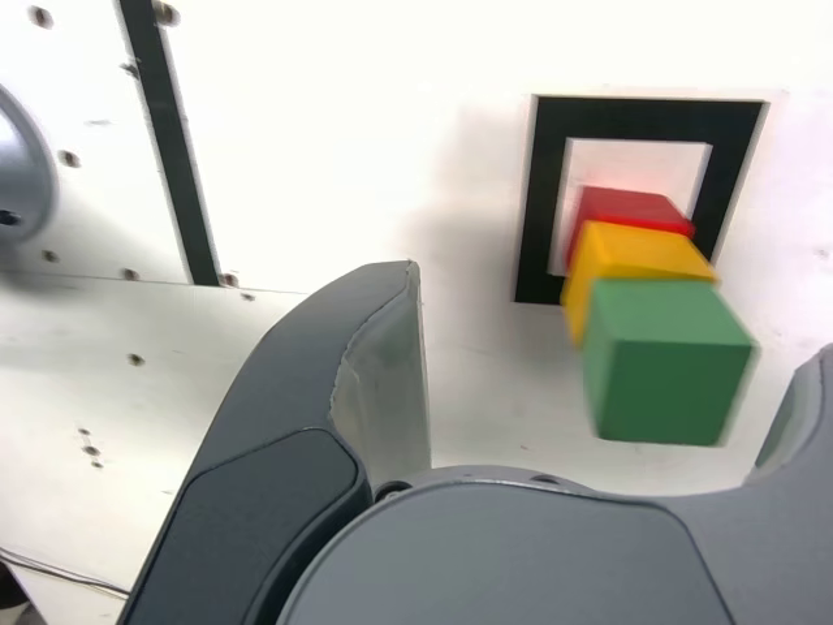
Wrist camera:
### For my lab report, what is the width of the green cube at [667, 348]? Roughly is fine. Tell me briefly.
For the green cube at [667, 348], the width is 5 cm.

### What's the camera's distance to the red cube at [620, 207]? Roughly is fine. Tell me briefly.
In this image, the depth of the red cube at [620, 207] is roughly 22 cm.

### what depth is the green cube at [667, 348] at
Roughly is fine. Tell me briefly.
The camera is separated from the green cube at [667, 348] by 15 cm.

